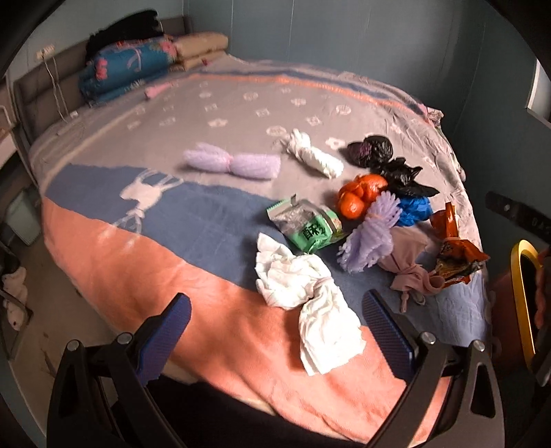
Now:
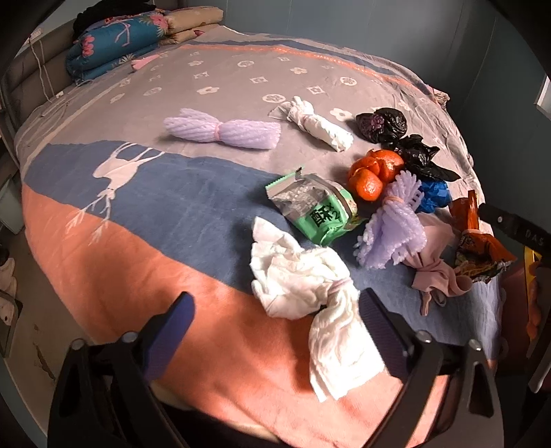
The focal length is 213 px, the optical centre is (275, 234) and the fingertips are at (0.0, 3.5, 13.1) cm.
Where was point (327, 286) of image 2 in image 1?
[313, 283]
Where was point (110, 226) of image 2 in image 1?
[141, 239]
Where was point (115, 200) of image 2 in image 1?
[144, 219]
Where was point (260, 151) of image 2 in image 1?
[264, 180]
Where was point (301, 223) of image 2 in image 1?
[295, 238]
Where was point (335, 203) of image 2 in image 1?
[321, 222]
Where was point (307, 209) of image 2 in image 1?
[300, 227]
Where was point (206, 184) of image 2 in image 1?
[220, 208]
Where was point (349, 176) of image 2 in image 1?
[337, 199]
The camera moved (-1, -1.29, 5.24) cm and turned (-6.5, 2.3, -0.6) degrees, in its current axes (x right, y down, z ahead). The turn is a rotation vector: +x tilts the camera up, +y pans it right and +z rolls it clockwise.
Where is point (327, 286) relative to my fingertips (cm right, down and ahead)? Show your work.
Match in image 1: (313, 283)
Lens distortion: small
With the camera's turn undone = (313, 283) rotated by (6.5, -2.3, 0.6) degrees = (303, 258)
Disparity in y = 258 - 286 = -28 px
Pixels from centre = 258 - 234 = 24 px
Depth = (focal length * move down - pixels from centre * move ahead) / disparity = (213 * (-1.29) - 24 * 5.24) / (-28) = (-274.77 - 125.76) / (-28) = -400.53 / (-28) = 14.3 cm
Right of the camera ≈ 3.6 cm
Down from the camera ≈ 3.7 cm
From the fingertips = (right, down, depth) - fingertips = (3.6, 3.7, 14.3) - (0.0, 3.5, 13.1) = (3.6, 0.2, 1.2) cm
Would closing now pinch that exact spot? maybe
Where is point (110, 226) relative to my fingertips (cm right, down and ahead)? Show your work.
Match in image 1: (141, 239)
Lens distortion: too large to triangulate
Estimated depth ≈ 16.4 cm
Right of the camera ≈ -16.5 cm
Down from the camera ≈ -0.8 cm
From the fingertips = (right, down, depth) - fingertips = (-16.5, -0.8, 16.4) - (0.0, 3.5, 13.1) = (-16.5, -4.3, 3.3) cm
Would closing now pinch that exact spot? no
